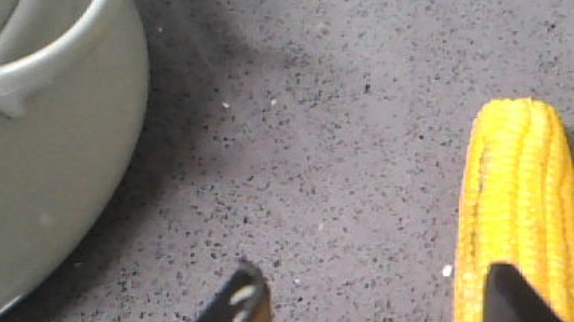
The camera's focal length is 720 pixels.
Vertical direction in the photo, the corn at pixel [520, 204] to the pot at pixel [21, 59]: up.
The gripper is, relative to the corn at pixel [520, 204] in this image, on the left.
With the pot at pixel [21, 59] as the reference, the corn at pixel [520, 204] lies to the right in the picture.
